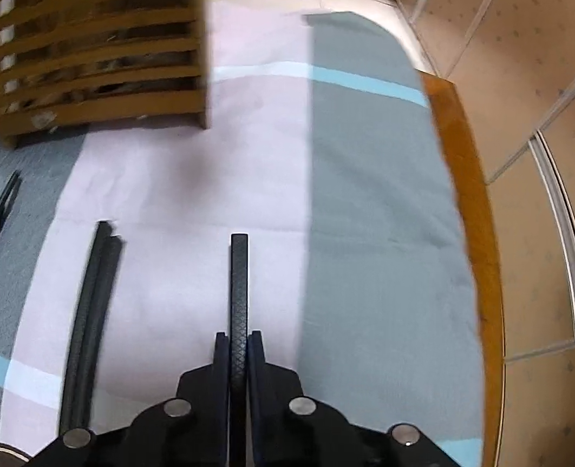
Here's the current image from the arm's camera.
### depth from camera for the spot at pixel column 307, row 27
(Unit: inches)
about 8.9 in

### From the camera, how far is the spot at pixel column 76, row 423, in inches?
about 4.0 in

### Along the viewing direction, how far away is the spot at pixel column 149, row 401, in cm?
about 11.3 cm

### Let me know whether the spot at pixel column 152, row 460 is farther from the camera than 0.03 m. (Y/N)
Y

